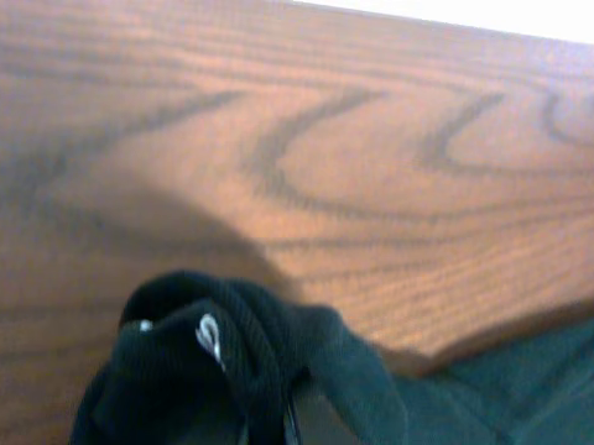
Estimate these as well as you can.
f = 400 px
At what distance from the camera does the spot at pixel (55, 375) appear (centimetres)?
11.0
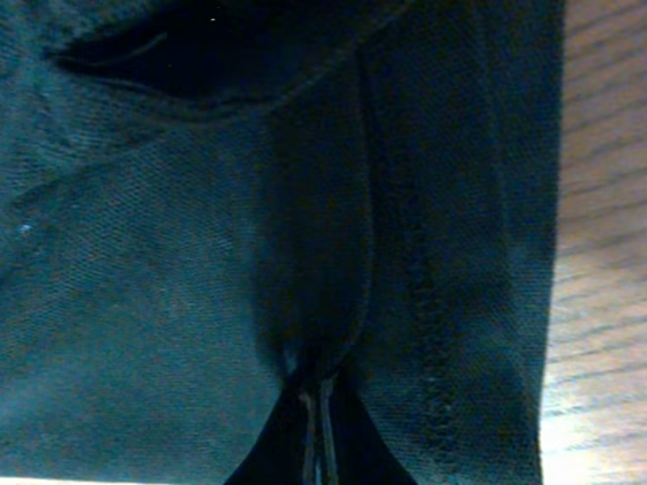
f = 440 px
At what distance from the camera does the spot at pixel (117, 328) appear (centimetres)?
10.2
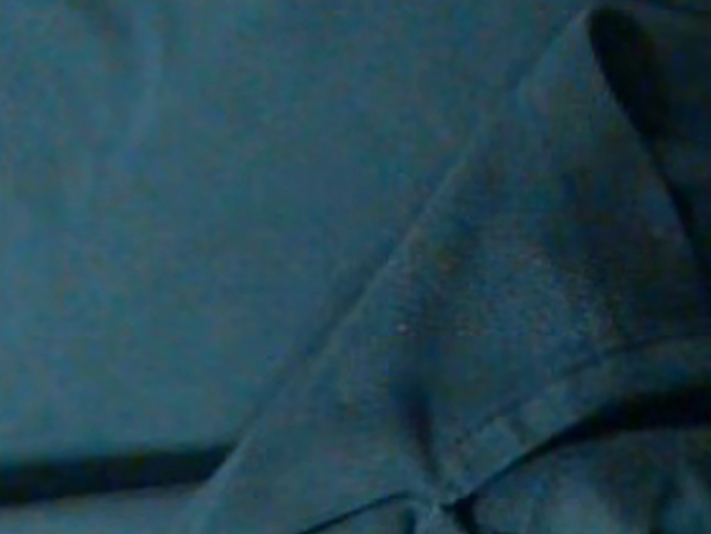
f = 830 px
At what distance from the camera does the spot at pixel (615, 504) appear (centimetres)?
14.2
